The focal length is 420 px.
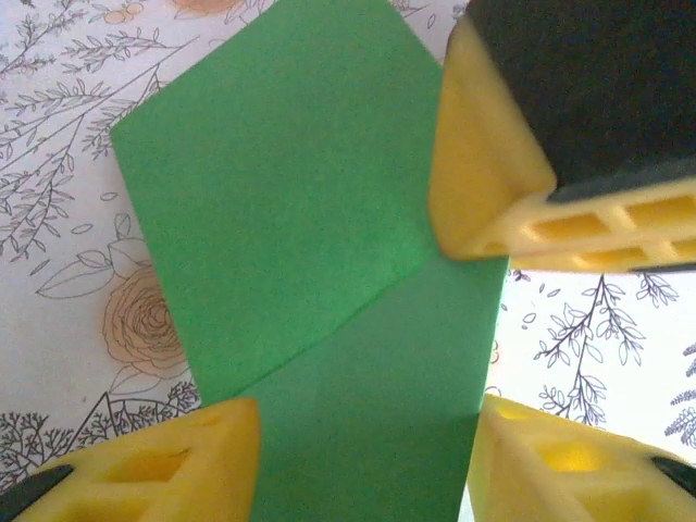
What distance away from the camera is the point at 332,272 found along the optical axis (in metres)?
0.104

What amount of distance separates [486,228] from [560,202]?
0.014m

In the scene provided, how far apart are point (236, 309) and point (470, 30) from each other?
8.4 cm

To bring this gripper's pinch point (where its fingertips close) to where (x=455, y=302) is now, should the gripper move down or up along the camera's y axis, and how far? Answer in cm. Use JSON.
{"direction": "up", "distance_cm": 2.6}

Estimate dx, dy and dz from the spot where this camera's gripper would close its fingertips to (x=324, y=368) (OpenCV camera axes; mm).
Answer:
(-8, -10, 5)

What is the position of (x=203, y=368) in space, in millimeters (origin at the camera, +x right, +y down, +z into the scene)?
(-39, 28, 113)

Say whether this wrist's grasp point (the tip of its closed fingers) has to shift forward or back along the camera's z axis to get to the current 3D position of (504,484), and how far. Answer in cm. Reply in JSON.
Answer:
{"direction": "back", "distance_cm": 2.6}

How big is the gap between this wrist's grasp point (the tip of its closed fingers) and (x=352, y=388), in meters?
0.006

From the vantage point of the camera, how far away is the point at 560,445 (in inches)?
2.77

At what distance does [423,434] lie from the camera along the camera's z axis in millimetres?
86

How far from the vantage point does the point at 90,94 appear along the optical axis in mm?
182

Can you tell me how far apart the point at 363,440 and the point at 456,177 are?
0.058 m

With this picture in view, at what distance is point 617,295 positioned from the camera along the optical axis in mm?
152

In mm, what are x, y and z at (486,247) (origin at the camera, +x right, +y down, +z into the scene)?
(23, -2, 73)

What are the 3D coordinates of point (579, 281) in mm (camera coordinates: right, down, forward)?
(83, 7, 153)

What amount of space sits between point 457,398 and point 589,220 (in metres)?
0.043

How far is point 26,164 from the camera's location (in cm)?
16.7

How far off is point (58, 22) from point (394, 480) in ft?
0.801

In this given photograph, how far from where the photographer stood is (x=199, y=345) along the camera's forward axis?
11.5 cm

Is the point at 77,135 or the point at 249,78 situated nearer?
the point at 249,78

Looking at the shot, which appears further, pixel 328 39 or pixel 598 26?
pixel 328 39

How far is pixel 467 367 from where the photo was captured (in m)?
0.085

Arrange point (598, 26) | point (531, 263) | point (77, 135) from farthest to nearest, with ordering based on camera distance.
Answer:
point (77, 135)
point (531, 263)
point (598, 26)

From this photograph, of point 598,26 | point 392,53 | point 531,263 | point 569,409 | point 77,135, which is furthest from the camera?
point 77,135

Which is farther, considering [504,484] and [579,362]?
[579,362]

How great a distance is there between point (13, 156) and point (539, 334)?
21.3 cm

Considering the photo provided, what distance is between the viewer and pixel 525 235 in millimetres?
65
